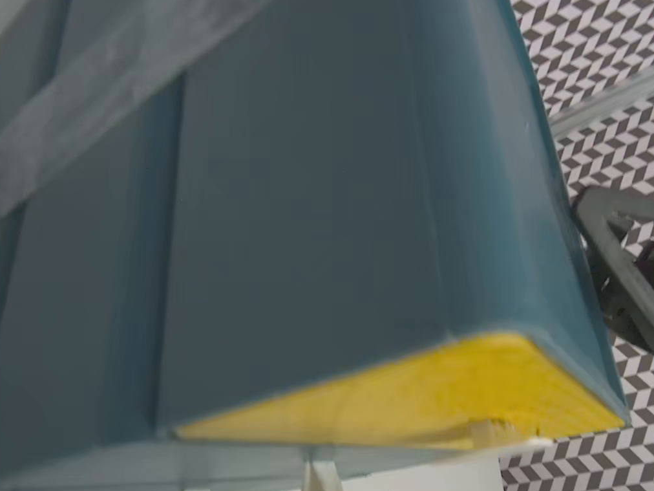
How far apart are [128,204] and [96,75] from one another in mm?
52

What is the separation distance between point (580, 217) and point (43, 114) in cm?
21.1

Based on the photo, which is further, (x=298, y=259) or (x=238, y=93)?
(x=238, y=93)

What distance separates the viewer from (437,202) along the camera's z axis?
6.3 cm

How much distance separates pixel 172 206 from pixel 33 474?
0.212 ft

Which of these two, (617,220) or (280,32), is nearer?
(280,32)

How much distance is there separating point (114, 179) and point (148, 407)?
0.054 meters

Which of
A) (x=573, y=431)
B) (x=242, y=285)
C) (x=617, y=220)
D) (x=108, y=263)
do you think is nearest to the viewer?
(x=242, y=285)

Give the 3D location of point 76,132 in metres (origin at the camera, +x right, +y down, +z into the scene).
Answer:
(-0.068, -0.029, 0.136)

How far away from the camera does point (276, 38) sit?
98 millimetres

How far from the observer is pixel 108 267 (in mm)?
105

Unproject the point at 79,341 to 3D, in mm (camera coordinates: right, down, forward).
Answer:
(-54, 20, 103)

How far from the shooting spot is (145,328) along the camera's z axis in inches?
3.73

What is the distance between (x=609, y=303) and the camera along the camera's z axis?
0.188m

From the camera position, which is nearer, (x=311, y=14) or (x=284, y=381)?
(x=284, y=381)

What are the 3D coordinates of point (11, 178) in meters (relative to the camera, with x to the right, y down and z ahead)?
(-0.098, -0.019, 0.157)

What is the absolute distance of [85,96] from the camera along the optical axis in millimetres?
139

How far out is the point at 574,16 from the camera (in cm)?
63.7

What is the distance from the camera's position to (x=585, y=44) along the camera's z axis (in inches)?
26.53

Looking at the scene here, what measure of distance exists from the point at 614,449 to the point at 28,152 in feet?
2.523

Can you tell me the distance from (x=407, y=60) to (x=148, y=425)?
79 mm

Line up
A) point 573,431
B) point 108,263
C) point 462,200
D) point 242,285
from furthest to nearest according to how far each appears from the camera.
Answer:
point 573,431
point 108,263
point 242,285
point 462,200

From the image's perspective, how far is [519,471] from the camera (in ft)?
2.189
